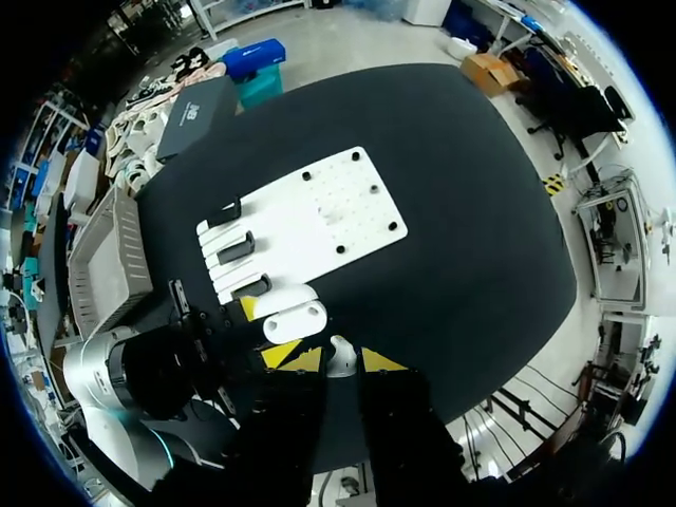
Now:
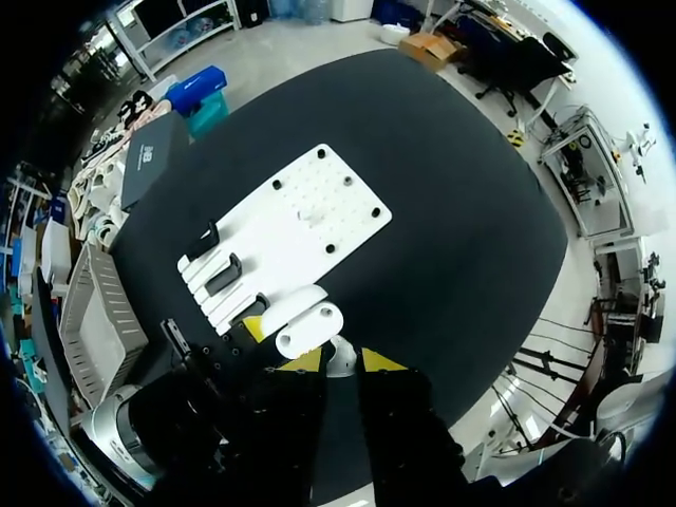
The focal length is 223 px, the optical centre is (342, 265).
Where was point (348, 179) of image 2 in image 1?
[374, 187]
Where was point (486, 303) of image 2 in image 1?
[475, 339]
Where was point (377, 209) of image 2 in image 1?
[394, 223]
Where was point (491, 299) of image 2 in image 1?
[481, 337]
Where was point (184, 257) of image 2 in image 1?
[204, 222]
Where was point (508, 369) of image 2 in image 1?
[486, 405]
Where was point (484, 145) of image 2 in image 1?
[518, 185]
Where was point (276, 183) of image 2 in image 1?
[306, 174]
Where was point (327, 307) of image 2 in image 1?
[315, 307]
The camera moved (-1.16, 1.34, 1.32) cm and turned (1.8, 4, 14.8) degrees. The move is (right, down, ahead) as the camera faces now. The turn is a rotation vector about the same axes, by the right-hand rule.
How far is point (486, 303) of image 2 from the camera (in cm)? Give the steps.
Same point in image 1: (475, 339)
Lens distortion: too large to triangulate
Depth ≈ 31.1 cm
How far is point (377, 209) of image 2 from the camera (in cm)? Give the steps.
Same point in image 1: (394, 223)
Lens distortion: small
Without the rotation = (394, 223) rotated by (-1.8, -4, -14.8) degrees = (366, 221)
Disparity in y = 221 − 209 = 12 px
Pixels from centre = 221 − 265 = -44 px
Depth = (focal length × move down − pixels from centre × move ahead) ÷ disparity = (223 × 1.34 − (-44) × 1.32) ÷ 12 = (298.82 − (-58.08)) ÷ 12 = 356.9 ÷ 12 = 29.7 cm
